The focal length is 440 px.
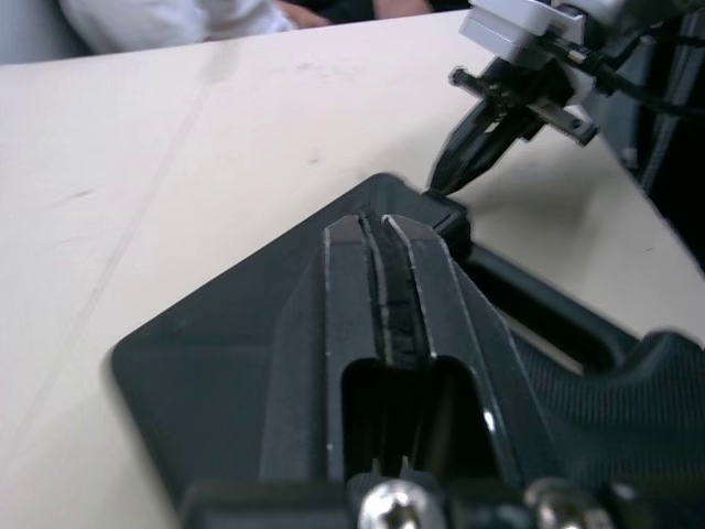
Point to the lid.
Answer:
[221,363]

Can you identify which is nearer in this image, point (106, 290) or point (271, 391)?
point (271, 391)

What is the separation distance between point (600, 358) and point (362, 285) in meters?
0.161

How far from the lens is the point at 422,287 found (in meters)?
0.066

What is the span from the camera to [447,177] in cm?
28.2

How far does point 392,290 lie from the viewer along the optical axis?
0.066m

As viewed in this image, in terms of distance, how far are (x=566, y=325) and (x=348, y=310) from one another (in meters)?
0.168

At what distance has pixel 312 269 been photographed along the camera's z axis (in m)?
0.071

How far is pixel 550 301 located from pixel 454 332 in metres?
0.161

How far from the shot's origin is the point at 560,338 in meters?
0.200

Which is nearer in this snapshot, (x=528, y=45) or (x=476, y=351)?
(x=476, y=351)

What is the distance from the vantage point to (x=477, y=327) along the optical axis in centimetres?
6.2

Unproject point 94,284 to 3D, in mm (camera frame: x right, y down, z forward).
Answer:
(-205, 17, 341)

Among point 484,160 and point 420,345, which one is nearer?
point 420,345

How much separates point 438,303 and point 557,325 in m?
0.159

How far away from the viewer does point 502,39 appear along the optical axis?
0.712ft

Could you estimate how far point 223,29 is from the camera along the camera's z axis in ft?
2.496

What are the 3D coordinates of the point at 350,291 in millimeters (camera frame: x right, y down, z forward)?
(0, 4, 64)
